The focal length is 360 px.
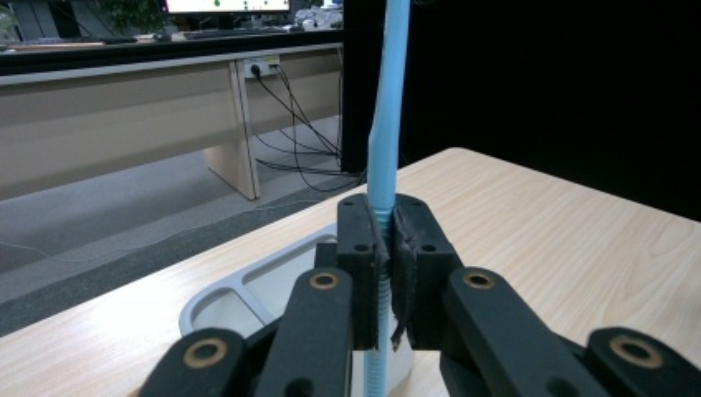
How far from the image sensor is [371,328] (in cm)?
7.9

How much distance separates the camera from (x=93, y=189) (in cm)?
197.6

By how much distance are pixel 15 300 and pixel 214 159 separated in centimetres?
102.1

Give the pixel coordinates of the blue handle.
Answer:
(384, 149)

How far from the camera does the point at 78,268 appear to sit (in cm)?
140.6

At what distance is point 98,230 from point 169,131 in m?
0.614

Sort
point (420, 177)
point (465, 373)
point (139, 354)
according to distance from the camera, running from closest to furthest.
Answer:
point (465, 373) < point (139, 354) < point (420, 177)

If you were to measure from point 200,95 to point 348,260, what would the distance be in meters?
1.581

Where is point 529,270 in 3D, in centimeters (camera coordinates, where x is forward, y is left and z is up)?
(38.6, -19.3, -7.7)

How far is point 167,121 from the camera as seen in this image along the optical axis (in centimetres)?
144.3

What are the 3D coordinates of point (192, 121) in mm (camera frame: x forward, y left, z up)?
(1498, 663, 324)

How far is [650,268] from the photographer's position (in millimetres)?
383

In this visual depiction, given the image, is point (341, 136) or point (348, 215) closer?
point (348, 215)

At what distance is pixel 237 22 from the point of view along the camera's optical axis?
1824 mm

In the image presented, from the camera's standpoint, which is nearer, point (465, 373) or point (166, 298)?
point (465, 373)

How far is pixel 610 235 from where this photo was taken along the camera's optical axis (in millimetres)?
435

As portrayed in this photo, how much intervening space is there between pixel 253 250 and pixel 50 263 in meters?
1.505

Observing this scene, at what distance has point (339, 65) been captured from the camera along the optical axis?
1739 mm
